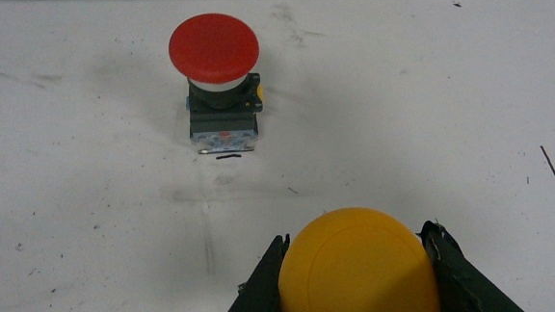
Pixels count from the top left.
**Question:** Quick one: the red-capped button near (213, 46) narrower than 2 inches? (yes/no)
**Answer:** yes

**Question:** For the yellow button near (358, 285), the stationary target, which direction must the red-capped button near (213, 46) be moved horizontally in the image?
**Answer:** right

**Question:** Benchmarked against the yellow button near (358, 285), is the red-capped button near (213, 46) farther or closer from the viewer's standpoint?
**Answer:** farther

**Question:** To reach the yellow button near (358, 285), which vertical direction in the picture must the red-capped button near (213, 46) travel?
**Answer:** down

